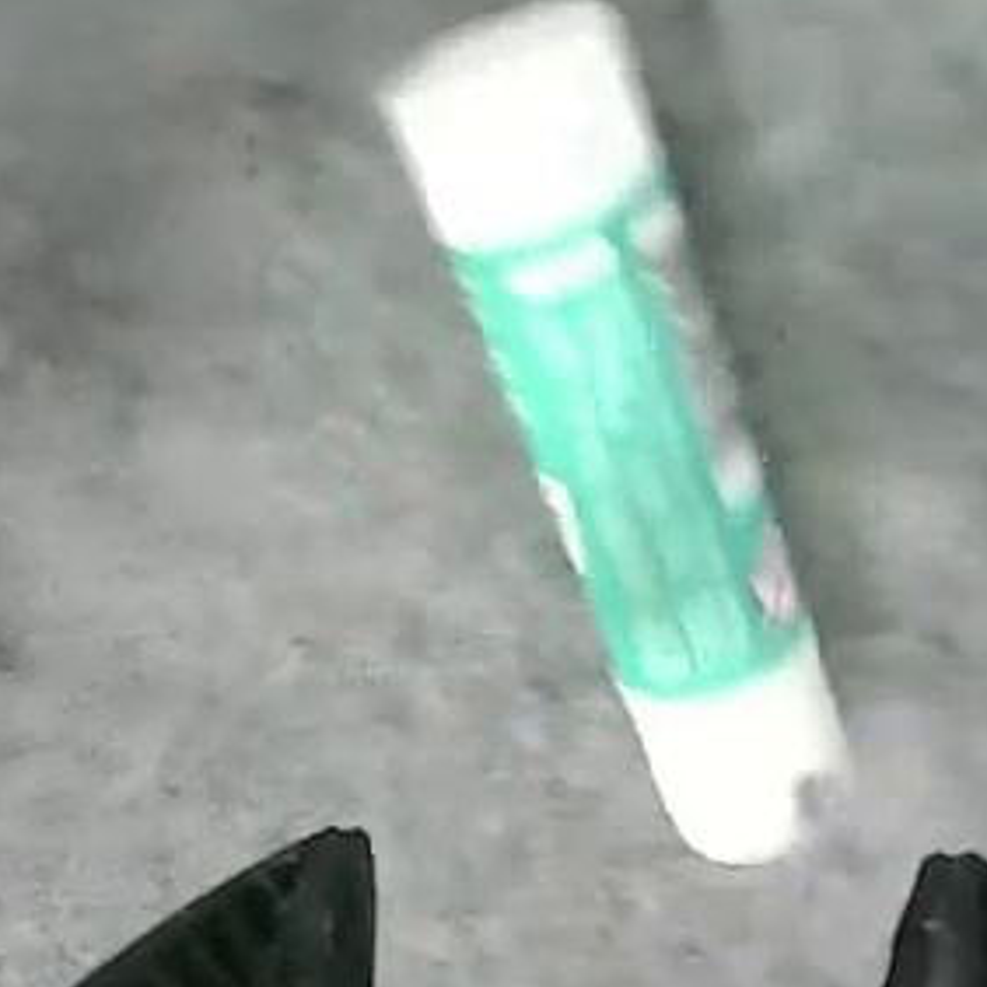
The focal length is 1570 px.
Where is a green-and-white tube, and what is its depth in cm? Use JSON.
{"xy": [621, 474], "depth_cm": 14.5}
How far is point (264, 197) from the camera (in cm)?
14.5
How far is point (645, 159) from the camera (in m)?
0.14
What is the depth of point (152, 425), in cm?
15.8
